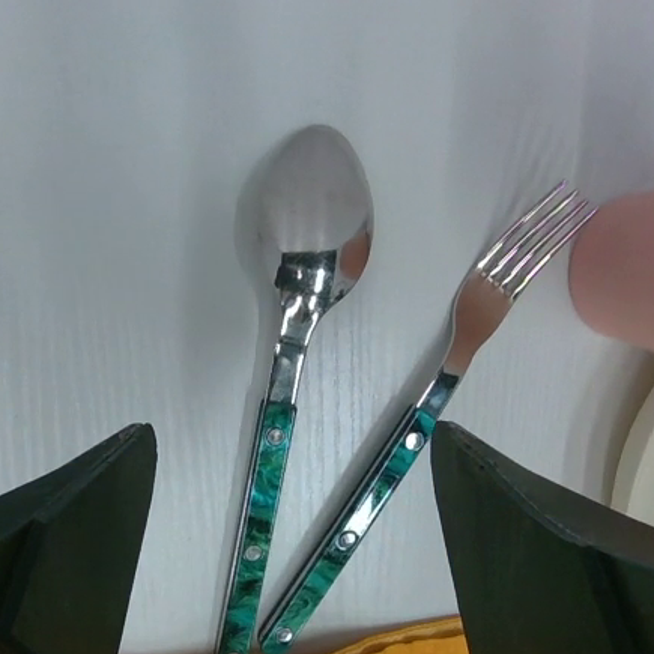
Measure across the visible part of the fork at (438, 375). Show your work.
Real size ≈ 21.3 cm
Edges: (260, 630), (566, 193)
Size in the image = √((566 − 260)² + (630 − 193)²) = 533 px
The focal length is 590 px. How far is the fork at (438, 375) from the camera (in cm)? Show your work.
Depth = focal length × real size / size in the image = 590 × 21.3 / 533 = 23.6 cm
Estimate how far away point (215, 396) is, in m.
0.210
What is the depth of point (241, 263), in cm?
20.4
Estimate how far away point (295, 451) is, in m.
0.223
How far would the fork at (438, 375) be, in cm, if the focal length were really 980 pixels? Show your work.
Depth = focal length × real size / size in the image = 980 × 21.3 / 533 = 39.2 cm
